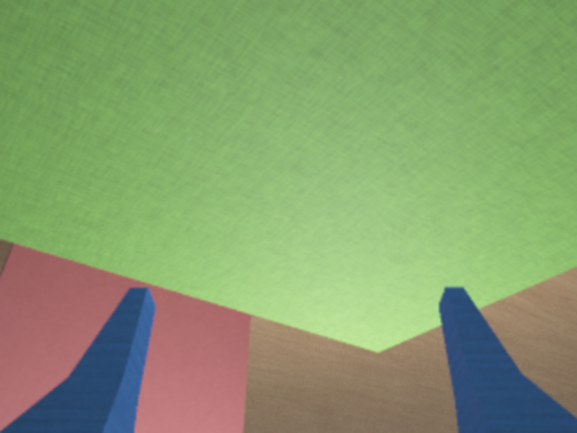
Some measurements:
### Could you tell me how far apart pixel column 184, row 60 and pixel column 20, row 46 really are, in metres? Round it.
0.13 m

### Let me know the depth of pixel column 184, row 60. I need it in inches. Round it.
17 in

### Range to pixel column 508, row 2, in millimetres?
371 mm

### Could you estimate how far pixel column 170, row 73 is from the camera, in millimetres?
437 mm

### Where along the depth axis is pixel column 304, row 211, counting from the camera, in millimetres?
599 mm

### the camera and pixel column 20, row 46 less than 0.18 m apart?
No

